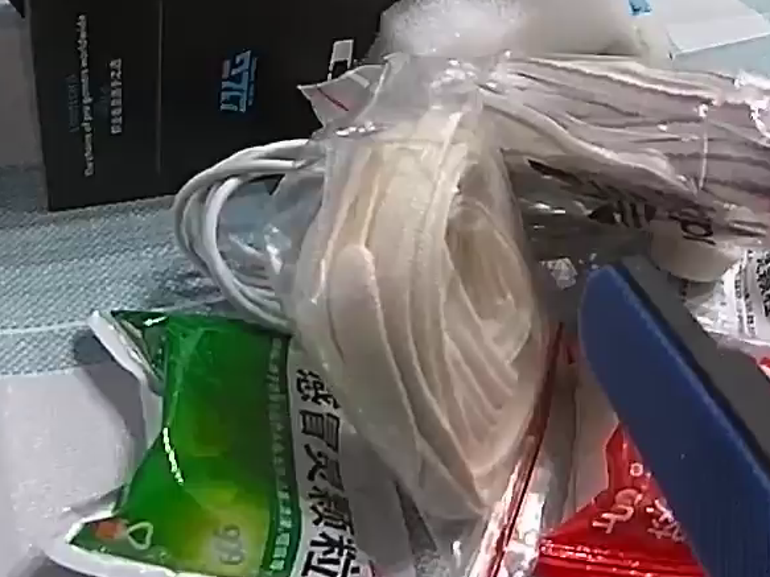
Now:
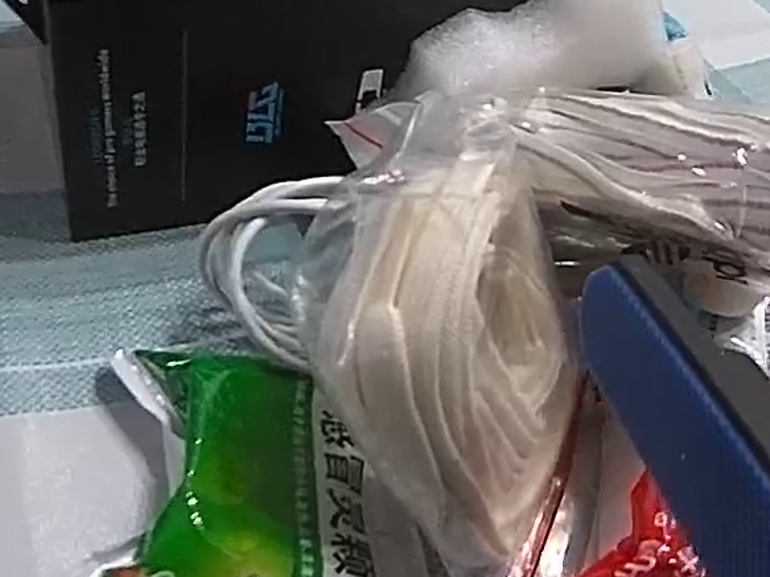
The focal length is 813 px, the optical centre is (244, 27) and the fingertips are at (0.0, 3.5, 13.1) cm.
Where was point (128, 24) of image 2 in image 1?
out of view
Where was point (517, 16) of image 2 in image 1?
out of view
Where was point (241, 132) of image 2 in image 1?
[215, 102]
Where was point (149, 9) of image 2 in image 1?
out of view
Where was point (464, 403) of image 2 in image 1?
[438, 355]
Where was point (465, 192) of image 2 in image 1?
[432, 137]
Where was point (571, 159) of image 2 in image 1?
[537, 118]
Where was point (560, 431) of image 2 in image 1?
[534, 385]
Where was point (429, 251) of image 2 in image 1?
[397, 197]
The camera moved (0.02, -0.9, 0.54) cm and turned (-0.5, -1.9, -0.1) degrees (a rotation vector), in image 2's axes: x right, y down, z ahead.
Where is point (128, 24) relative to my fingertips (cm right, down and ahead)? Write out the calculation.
Match in image 1: out of view, so can't triangulate
Depth by eye ≈ 17.5 cm
Right of the camera = (x − centre x) × depth ÷ focal length = (128 − 244) × 17.5 ÷ 813 = -2.5 cm
Down from the camera = (y − centre y) × depth ÷ focal length = (24 − 27) × 17.5 ÷ 813 = -0.1 cm
Offset = (right, down, depth) − fingertips = (-2.5, -0.1, 17.5) − (0.0, 3.5, 13.1) = (-2.5, -3.6, 4.4) cm
Between the fingers? no
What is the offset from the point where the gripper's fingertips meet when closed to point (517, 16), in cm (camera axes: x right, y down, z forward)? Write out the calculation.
Match in image 1: out of view, so can't triangulate
Depth by eye ≈ 19.9 cm
Right of the camera ≈ 6.9 cm
Down from the camera ≈ -0.3 cm
Offset = (right, down, depth) − fingertips = (6.9, -0.3, 19.9) − (0.0, 3.5, 13.1) = (6.9, -3.8, 6.8) cm
Between the fingers? no
